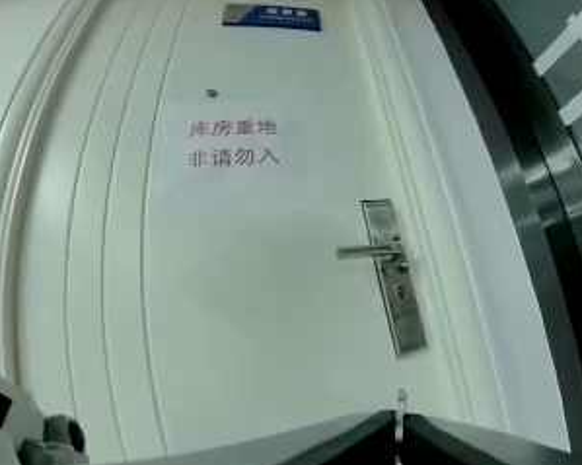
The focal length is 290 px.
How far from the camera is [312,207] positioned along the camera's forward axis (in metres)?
0.596

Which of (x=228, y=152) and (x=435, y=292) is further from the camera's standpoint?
(x=228, y=152)

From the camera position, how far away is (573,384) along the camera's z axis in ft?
1.223

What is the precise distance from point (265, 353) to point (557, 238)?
2.215ft

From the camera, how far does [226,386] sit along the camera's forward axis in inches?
18.32

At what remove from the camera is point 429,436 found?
0.251ft

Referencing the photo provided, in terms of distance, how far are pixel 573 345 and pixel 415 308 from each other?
0.379 metres

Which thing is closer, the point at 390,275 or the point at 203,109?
the point at 390,275

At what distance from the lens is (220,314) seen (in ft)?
1.679

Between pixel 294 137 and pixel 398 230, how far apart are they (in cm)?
30.2

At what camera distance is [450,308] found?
1.580ft

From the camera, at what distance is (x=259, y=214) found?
1.923 feet

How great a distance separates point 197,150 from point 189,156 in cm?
2.0

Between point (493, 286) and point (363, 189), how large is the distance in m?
0.352

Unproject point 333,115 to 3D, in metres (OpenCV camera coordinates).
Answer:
(0.088, -0.276, 0.687)

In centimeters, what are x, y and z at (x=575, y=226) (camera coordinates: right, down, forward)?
(65.6, -3.7, 47.6)

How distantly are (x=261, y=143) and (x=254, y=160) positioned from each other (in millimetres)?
46

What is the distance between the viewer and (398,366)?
0.474 metres

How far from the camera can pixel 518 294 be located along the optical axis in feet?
1.618

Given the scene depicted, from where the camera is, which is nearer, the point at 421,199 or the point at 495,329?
the point at 495,329

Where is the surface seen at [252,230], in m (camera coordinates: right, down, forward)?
(-0.072, -0.004, 0.574)
